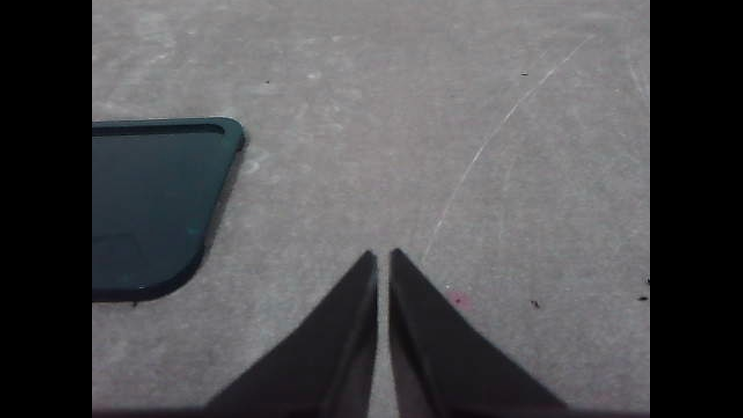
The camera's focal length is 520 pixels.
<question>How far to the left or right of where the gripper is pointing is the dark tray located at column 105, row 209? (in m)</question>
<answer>0.164 to the left</answer>
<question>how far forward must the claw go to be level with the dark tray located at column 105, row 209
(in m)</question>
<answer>0.172</answer>
